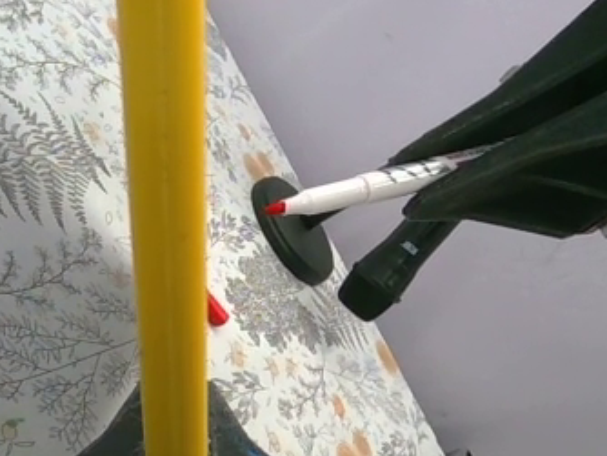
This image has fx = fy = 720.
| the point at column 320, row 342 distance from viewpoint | 25 inches. |
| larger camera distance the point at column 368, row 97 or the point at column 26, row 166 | The point at column 368, row 97. |
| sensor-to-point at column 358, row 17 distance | 33 inches. |
